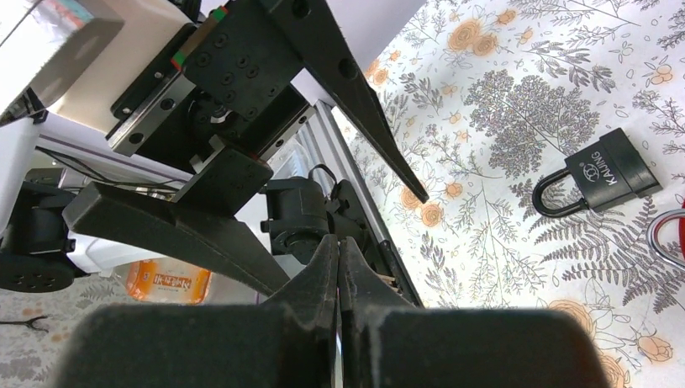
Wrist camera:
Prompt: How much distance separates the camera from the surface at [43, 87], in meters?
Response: Around 0.112 m.

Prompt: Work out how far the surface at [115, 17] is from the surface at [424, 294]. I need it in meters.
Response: About 0.373 m apart.

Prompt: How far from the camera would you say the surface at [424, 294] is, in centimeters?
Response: Around 40.4 cm.

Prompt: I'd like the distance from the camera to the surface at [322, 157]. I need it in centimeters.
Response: It's about 61.9 cm away.

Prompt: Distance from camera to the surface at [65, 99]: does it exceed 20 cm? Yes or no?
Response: No

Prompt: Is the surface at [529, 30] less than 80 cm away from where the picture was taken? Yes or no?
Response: Yes

